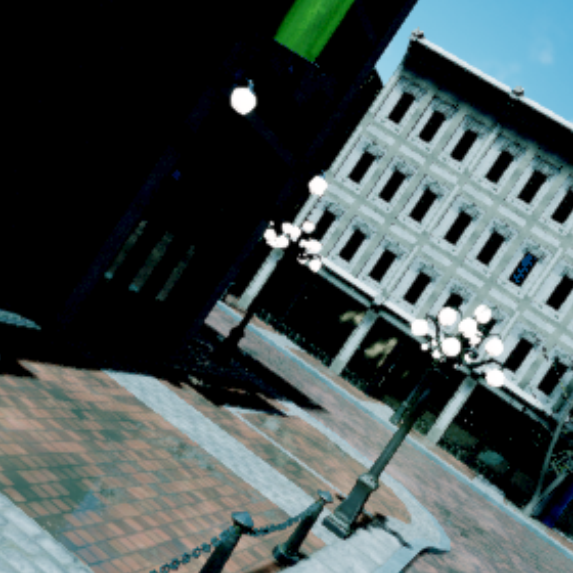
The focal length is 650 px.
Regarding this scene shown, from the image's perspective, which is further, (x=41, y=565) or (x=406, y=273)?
(x=406, y=273)

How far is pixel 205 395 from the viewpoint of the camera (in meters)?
11.7

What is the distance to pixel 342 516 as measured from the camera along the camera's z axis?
8.57 m

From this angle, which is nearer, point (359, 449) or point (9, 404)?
point (9, 404)

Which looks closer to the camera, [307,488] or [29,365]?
[29,365]

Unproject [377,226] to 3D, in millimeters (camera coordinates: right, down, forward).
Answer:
(3953, -2449, 27849)

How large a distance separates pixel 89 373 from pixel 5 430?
288 centimetres

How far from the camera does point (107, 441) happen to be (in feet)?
24.6

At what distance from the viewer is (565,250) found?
2480cm

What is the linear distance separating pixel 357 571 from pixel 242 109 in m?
6.07

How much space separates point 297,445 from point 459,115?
19.8 meters

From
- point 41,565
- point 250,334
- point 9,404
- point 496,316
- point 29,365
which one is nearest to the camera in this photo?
point 41,565

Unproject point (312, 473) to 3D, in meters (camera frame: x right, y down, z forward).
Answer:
(0.45, 3.15, 10.82)

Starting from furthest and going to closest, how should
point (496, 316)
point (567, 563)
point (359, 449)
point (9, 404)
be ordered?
1. point (496, 316)
2. point (567, 563)
3. point (359, 449)
4. point (9, 404)

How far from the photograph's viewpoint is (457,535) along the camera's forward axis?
13.2 meters

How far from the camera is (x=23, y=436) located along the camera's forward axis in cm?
654

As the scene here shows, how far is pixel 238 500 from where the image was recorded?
25.9 feet

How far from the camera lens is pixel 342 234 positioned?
28533 mm

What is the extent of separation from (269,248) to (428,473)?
652 inches

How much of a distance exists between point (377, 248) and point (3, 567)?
79.7ft

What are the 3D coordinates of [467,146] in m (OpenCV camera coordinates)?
(7.64, -5.78, 27.38)

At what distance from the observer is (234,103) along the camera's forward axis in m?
9.14

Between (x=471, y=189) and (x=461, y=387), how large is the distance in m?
8.19
